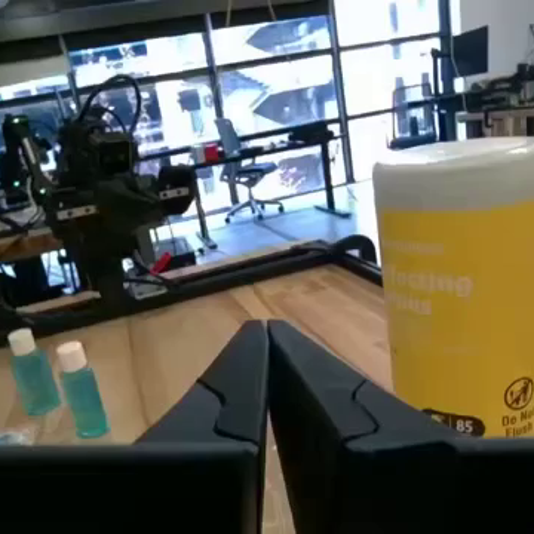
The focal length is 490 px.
Q1. Is more or less of the white lid at (73,362) found on the photo's right half than on its left half?
A1. less

Q2. The white lid at (73,362) should sit in the middle of the final image. Trimming is not allowed, only adding canvas: which side, right or left?
A2. left

